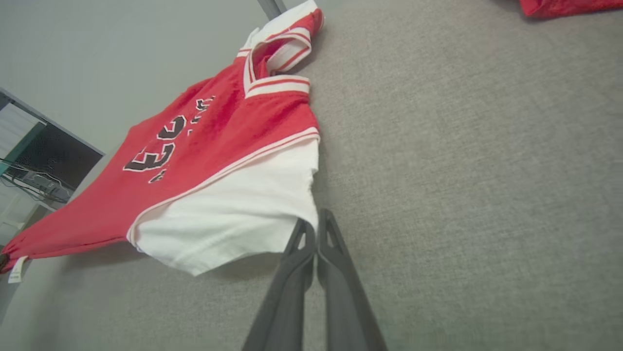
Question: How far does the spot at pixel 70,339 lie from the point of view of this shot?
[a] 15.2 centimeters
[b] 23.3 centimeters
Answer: b

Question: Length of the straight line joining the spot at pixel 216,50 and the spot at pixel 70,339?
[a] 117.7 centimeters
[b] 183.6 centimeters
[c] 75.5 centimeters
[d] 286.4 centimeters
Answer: c

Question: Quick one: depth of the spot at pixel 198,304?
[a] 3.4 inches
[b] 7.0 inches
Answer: b

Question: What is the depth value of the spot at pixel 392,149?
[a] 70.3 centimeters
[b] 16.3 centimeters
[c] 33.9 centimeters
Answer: b

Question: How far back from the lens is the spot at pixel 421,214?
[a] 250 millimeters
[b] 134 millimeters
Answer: b

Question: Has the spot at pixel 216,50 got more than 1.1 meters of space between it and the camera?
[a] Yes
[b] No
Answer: b

